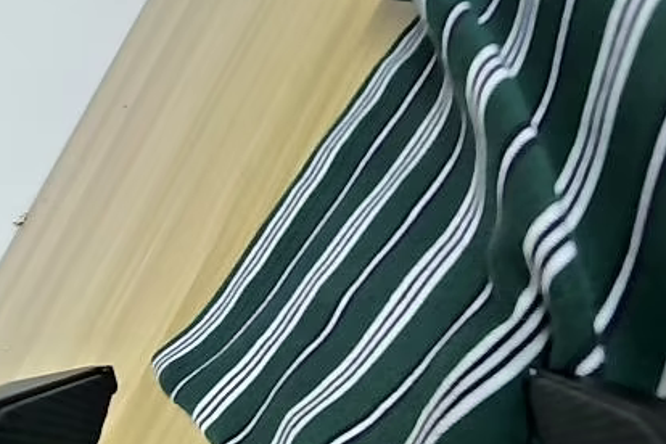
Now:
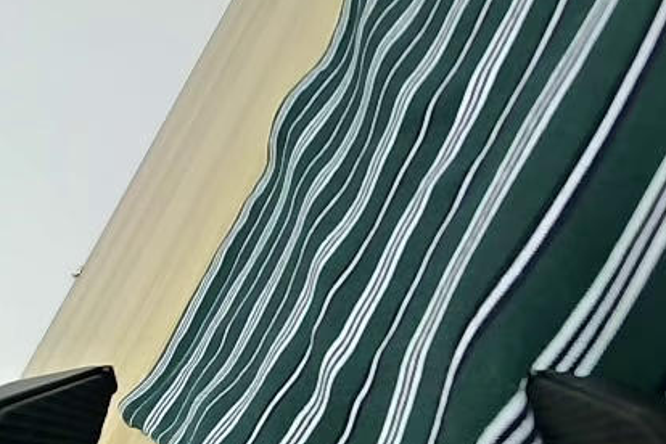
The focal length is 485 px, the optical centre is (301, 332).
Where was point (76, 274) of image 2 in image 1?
[19, 222]
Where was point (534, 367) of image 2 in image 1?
on the gripper
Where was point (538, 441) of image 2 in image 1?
on the gripper
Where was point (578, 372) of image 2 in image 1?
on the gripper
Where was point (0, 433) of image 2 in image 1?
on the gripper
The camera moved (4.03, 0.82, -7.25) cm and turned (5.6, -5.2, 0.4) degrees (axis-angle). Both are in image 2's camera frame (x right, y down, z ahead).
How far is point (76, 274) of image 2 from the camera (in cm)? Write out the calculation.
Same point in image 1: (19, 222)
Lens distortion: small
With the camera's turn undone = (19, 222) rotated by (-5.6, 5.2, -0.4) degrees = (79, 276)
Parallax in x = 79 - 76 = 3 px, too small to triangulate
Depth ~ 64.6 cm
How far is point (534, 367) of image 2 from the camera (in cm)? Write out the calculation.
Same point in image 1: it moves with the camera, so can't triangulate
Depth ~ 8.8 cm
